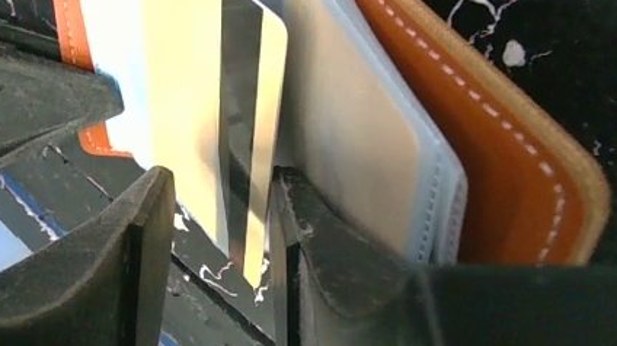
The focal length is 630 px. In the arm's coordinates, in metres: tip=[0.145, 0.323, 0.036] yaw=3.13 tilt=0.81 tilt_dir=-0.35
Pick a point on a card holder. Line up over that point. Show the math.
Card holder: pixel (539, 194)
Where the gripper would land: (232, 170)
Offset right in the picture ~ 0.066 m
Offset up in the picture ~ 0.037 m, after correcting for the viewing angle (in raw pixels, the point is below the landing spot)
Picture right, in the arm's axes = (cos(yaw), sin(yaw)) = (cos(3.13), sin(3.13)) = (-1.000, 0.012)
Picture up, in the arm's axes = (-sin(yaw), cos(yaw)) = (-0.012, -1.000)
Move = offset right * picture right + offset up * picture up = 0.066 * (-1.000, 0.012) + 0.037 * (-0.012, -1.000) = (-0.066, -0.036) m
Target = tip + move = (0.145, 0.323) + (-0.066, -0.036) = (0.079, 0.287) m
Distance to move = sqrt((-0.066)**2 + (-0.036)**2) = 0.075 m
Lined up already (within 0.02 m)? 0.075 >= 0.02, so no
